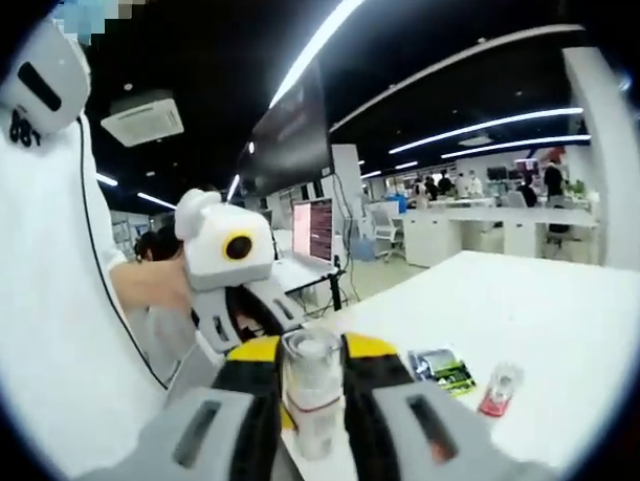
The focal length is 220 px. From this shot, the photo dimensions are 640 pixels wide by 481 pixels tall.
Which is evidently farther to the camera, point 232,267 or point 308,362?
point 232,267

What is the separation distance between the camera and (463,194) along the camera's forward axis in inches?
173.96

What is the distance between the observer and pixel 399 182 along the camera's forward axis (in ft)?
17.453

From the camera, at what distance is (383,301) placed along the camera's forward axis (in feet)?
2.374

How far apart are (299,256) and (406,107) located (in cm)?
362.4

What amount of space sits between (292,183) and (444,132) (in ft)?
16.437

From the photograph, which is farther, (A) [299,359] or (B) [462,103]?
(B) [462,103]

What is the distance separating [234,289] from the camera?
184 millimetres

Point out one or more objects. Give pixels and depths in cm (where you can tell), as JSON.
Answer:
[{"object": "red-collared bottle", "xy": [499, 389]}, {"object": "packet", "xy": [441, 367], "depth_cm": 34.5}]

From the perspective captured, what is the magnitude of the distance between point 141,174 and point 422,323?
526.1 centimetres

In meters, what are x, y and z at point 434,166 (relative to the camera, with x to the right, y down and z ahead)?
(3.148, -2.031, 5.212)

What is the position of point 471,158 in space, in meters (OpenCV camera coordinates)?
(3.867, -2.054, 4.311)

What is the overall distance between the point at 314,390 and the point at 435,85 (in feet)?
11.925

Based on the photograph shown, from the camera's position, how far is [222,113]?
248.3 centimetres

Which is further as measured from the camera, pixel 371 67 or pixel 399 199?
pixel 399 199

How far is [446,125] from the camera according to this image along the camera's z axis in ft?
12.140

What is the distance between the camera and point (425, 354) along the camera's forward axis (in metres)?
0.402

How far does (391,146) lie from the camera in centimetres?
494.6
